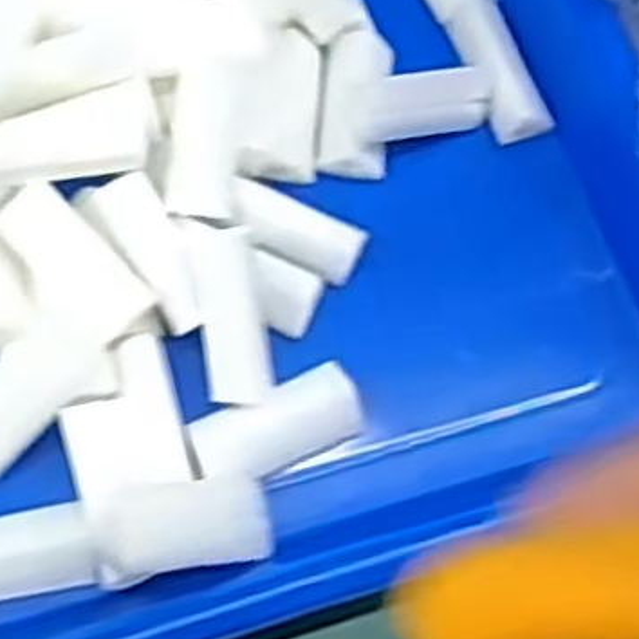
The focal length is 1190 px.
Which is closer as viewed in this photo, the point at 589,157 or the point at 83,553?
the point at 83,553

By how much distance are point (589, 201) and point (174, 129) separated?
0.13 m

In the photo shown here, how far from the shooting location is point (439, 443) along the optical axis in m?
0.34

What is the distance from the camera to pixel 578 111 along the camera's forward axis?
0.37 metres

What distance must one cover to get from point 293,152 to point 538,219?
78mm

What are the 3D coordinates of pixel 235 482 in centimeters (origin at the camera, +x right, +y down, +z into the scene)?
(-2.2, 4.2, 31.8)

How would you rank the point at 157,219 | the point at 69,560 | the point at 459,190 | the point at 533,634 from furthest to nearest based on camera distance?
the point at 459,190, the point at 157,219, the point at 69,560, the point at 533,634

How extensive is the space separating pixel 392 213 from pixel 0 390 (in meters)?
0.13

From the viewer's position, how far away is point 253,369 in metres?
0.33

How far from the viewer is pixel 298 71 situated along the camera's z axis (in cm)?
35.8

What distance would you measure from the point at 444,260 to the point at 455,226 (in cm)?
1.2

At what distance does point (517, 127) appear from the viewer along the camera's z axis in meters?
0.37

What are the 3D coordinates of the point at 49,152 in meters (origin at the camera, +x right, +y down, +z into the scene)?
(-0.073, -0.045, 0.318)

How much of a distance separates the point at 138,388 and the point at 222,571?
0.05 m

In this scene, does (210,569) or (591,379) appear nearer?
(210,569)

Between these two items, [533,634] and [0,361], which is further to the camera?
[0,361]

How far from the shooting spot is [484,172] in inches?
14.53

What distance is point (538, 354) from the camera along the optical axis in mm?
352

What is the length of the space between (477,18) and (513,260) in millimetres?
79

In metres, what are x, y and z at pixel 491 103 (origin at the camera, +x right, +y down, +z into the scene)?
(0.053, -0.067, 0.367)

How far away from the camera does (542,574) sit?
0.552ft

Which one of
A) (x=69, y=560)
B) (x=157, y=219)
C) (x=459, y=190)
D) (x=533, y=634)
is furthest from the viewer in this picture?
(x=459, y=190)

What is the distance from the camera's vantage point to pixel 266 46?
0.35 metres
